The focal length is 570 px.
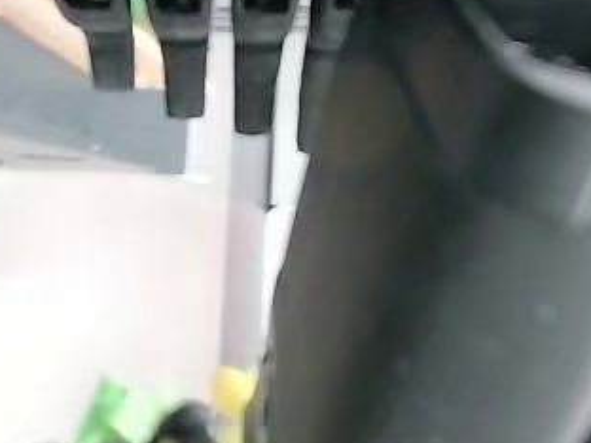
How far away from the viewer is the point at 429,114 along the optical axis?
0.056m

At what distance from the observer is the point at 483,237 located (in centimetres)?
5.7

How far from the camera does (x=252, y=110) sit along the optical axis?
14.0 centimetres

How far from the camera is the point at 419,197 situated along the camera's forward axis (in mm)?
59

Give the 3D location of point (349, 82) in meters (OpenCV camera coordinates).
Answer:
(0.006, -0.016, 0.065)

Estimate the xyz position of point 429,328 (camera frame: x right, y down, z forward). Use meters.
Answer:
(0.014, 0.011, 0.064)

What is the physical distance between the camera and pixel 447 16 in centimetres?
5.3

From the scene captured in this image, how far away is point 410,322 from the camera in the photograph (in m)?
0.065

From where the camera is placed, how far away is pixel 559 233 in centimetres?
5.5

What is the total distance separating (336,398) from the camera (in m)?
0.073

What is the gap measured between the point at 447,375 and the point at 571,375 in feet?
0.038

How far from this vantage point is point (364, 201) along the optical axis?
0.212 ft

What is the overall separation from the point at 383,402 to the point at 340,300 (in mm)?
12

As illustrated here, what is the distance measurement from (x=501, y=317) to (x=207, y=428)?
16.3cm

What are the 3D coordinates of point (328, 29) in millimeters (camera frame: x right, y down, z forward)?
(6, -34, 101)

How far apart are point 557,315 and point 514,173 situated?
1.6 centimetres

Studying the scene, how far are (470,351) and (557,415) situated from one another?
12 millimetres

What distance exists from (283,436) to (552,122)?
56 millimetres
